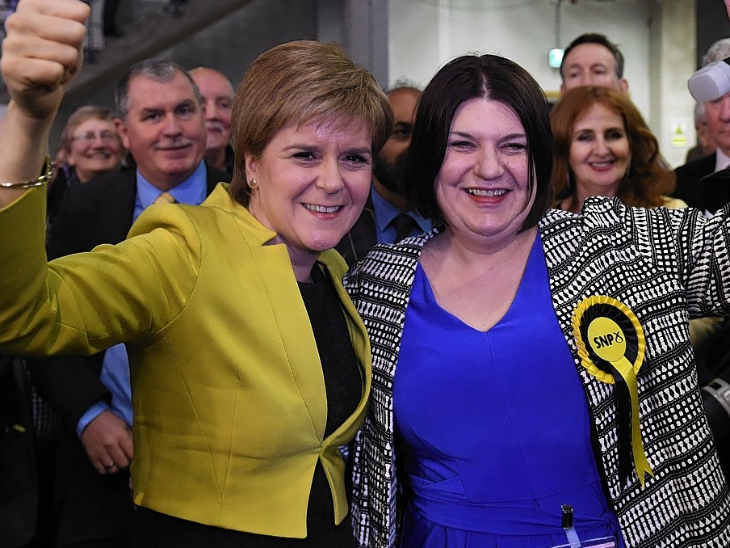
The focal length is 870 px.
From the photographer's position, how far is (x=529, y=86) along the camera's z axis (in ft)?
5.81

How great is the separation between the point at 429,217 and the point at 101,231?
1.13 meters

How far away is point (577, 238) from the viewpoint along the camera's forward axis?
1752mm

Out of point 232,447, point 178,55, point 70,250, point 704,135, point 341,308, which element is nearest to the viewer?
point 232,447

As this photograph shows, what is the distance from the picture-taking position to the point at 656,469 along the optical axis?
163cm

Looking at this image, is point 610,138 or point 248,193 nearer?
point 248,193

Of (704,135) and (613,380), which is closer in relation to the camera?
(613,380)

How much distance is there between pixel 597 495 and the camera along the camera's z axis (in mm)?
1692

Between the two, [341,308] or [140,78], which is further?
[140,78]

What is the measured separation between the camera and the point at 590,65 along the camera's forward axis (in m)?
3.61

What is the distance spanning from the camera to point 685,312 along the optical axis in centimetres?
168

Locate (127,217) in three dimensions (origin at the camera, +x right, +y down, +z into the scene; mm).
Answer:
(-716, -171, 2648)

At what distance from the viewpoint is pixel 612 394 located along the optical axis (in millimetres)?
1630

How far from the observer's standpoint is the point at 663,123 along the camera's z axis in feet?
33.1

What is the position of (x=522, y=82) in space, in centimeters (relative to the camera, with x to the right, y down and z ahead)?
(33, -40, 177)

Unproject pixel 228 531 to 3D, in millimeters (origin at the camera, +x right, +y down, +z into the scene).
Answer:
(-221, 418, 1447)

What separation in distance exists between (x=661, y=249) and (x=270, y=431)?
2.77ft

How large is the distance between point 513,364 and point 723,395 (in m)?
0.70

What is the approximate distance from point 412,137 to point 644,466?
0.82 m

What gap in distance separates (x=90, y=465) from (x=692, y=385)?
172cm

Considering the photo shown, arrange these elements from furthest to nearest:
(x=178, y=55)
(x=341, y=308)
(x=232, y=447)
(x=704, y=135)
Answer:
1. (x=178, y=55)
2. (x=704, y=135)
3. (x=341, y=308)
4. (x=232, y=447)

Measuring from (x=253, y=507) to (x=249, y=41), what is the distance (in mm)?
12299

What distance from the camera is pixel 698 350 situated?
244 centimetres
